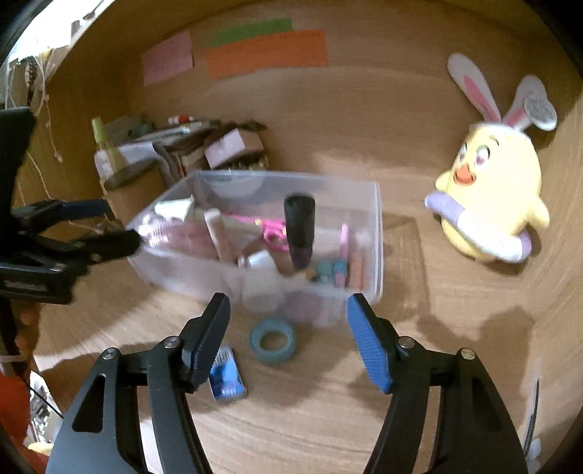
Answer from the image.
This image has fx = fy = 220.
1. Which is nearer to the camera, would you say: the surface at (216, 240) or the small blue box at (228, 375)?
the small blue box at (228, 375)
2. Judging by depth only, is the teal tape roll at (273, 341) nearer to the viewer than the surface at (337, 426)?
no
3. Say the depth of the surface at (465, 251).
about 212 mm
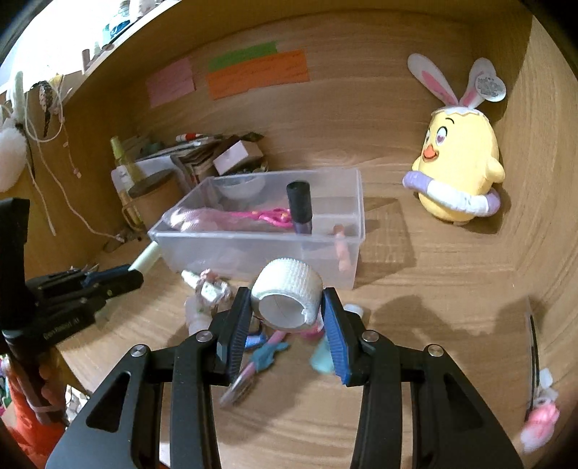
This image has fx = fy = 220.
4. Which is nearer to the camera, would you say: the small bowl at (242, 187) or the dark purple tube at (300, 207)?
the dark purple tube
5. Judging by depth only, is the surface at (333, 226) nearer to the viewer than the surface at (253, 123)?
yes
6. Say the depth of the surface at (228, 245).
about 229 mm
